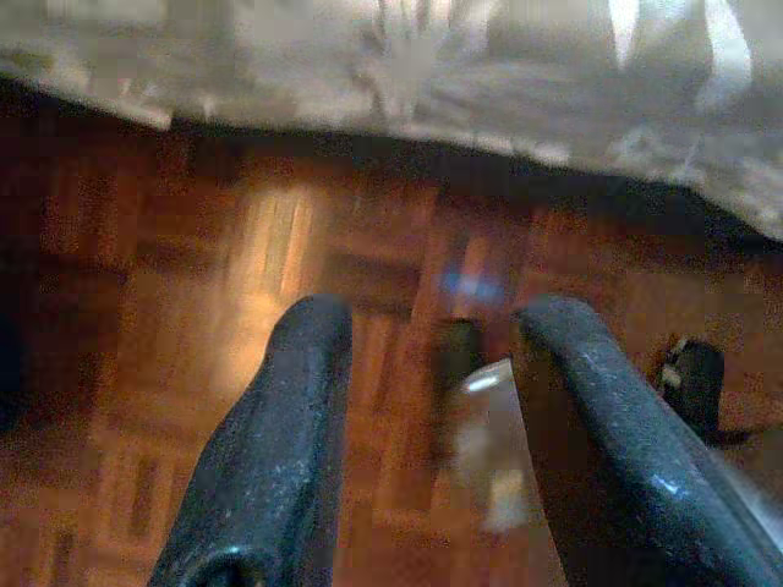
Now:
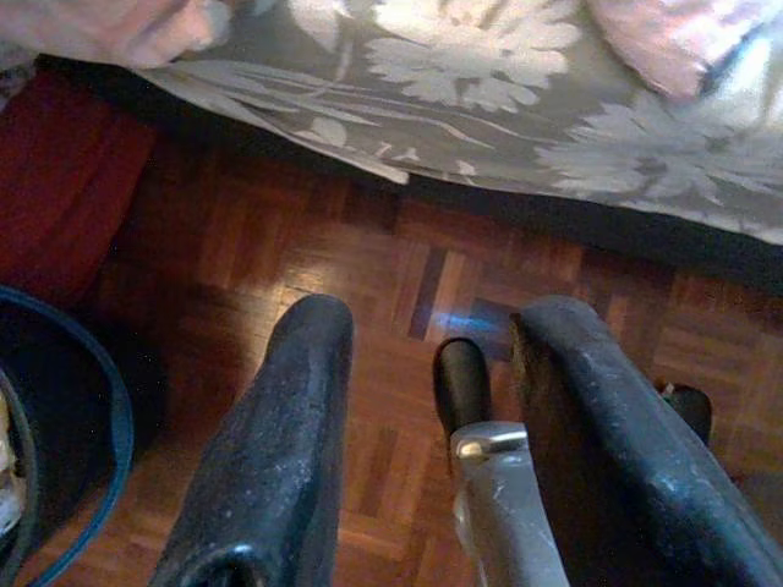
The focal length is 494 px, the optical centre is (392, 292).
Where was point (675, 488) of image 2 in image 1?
on the gripper
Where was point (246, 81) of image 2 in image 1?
out of view
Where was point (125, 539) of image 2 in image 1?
[11, 508]
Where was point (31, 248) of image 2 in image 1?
out of view
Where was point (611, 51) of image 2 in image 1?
out of view
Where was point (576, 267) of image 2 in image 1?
[430, 210]
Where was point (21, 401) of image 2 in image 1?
out of view
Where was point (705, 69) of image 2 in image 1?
out of view
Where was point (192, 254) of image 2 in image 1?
[44, 225]
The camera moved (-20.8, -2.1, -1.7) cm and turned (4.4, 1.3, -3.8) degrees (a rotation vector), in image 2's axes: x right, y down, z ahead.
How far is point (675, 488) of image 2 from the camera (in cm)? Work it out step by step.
Same point in image 1: it moves with the camera, so can't triangulate
Depth by eye ≈ 5.4 cm
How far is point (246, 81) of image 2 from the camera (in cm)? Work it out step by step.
Same point in image 1: out of view, so can't triangulate
Depth by eye ≈ 32.8 cm
